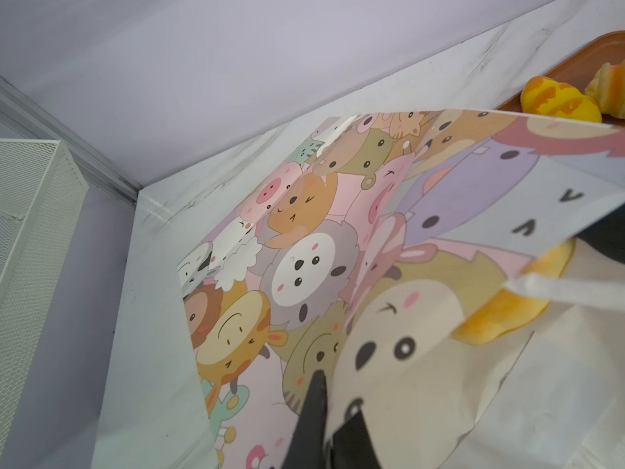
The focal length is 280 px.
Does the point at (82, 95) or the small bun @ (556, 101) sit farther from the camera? point at (82, 95)
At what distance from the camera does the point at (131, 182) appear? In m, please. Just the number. 0.569
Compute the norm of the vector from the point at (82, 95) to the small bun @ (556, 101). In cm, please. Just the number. 62.3
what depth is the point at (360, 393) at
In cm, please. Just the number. 7.1
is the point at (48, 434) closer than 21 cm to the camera No.
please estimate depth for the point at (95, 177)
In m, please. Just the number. 0.516
